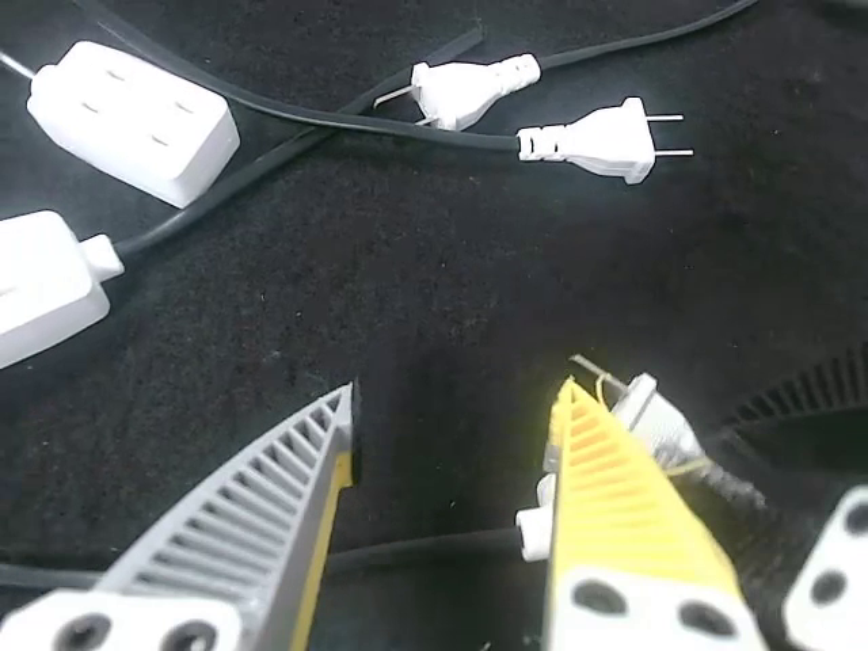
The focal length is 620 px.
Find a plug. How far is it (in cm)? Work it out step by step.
Pixel: (149, 128)
Opposite edges: (107, 172), (156, 68)
Span in the image = √((156 − 107)² + (172 − 68)²) = 115 px
Physical span ≈ 3.1 cm
Depth = focal length × physical span ÷ span in the image = 620 × 3.1 ÷ 115 = 16.7 cm
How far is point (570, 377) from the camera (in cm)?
16.7
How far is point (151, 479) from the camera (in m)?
0.151
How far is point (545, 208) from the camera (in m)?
0.184
